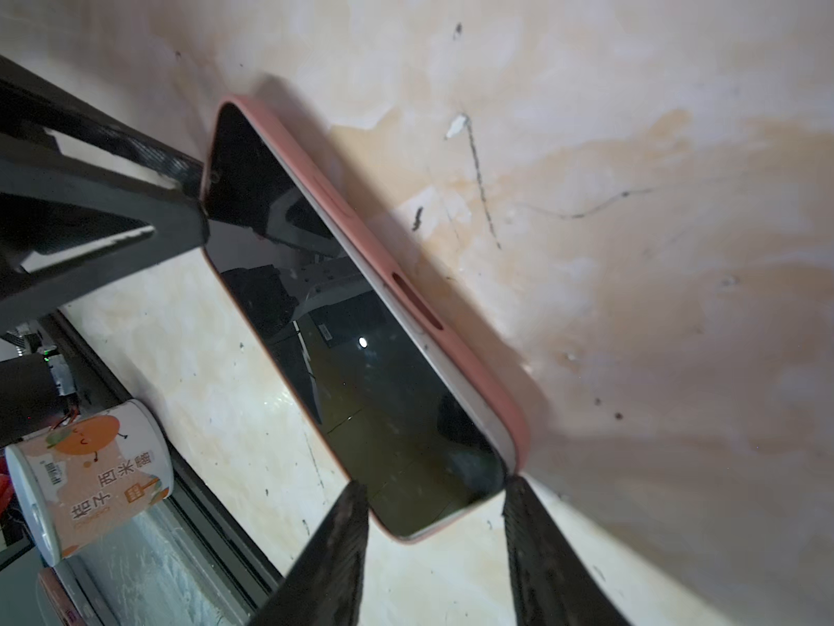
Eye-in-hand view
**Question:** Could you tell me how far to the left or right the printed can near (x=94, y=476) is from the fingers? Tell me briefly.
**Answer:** Close to 206 millimetres left.

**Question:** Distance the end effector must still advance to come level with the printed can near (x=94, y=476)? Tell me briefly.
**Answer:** Estimated 86 millimetres.

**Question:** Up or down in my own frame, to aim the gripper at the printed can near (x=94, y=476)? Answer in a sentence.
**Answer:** Shift down.

